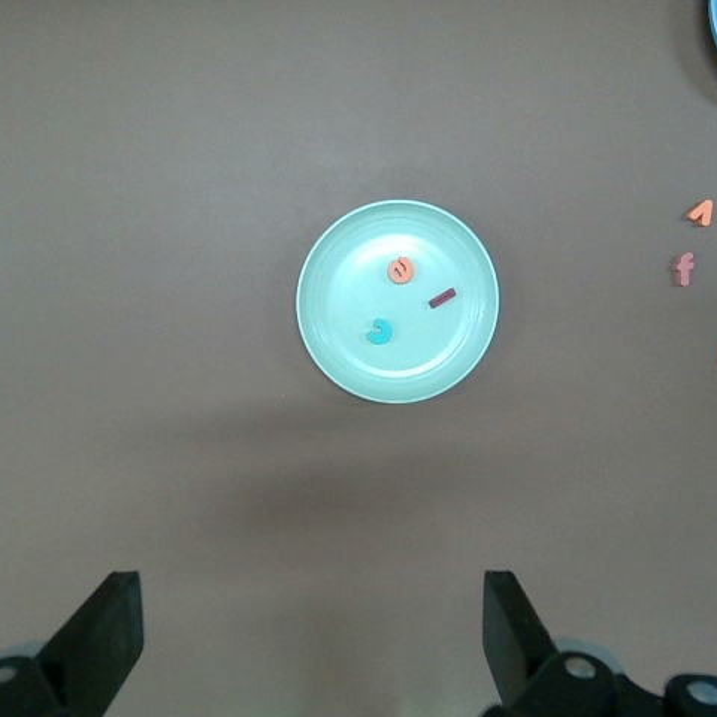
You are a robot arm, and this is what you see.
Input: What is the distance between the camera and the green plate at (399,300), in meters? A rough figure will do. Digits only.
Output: 0.58
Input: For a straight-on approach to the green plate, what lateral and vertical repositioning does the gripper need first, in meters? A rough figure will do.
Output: 0.06 to the right, then 0.09 up
